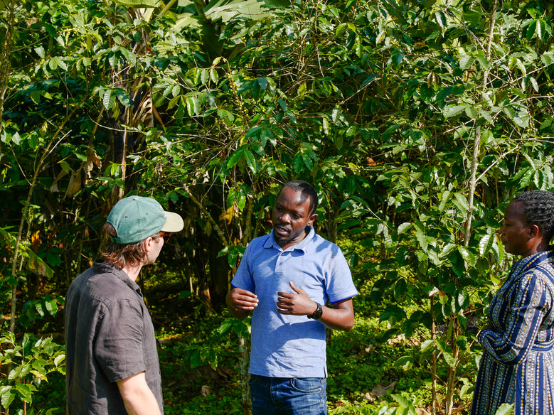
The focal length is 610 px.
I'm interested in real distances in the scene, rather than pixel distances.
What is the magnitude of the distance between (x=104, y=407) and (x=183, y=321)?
4439mm

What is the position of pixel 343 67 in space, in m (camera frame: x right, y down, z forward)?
(0.39, -0.83, 3.58)

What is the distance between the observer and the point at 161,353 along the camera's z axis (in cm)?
562

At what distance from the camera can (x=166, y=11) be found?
4.88 m

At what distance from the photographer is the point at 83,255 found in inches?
180

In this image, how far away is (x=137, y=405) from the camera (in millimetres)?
2099

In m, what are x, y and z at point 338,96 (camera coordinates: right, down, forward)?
(0.41, -0.73, 4.02)

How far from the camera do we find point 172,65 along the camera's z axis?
3878 millimetres

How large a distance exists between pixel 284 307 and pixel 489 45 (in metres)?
1.64

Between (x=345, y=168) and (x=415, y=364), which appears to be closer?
(x=345, y=168)

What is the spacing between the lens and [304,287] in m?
2.83

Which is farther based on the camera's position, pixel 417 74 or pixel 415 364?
pixel 415 364

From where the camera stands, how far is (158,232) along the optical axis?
7.52ft

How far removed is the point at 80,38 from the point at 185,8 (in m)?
2.97

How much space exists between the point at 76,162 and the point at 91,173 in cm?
41

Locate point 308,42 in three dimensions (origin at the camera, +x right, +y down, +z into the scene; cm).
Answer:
(19, -100, 369)

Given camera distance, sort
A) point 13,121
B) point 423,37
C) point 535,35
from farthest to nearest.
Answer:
point 13,121, point 423,37, point 535,35

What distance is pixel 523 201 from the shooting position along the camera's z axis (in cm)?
251

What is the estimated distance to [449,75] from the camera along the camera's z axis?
3094 mm

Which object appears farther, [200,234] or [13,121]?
[200,234]

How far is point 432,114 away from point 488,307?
1118mm

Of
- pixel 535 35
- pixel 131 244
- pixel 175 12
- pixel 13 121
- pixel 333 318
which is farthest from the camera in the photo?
pixel 175 12

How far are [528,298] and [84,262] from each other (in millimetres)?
4049
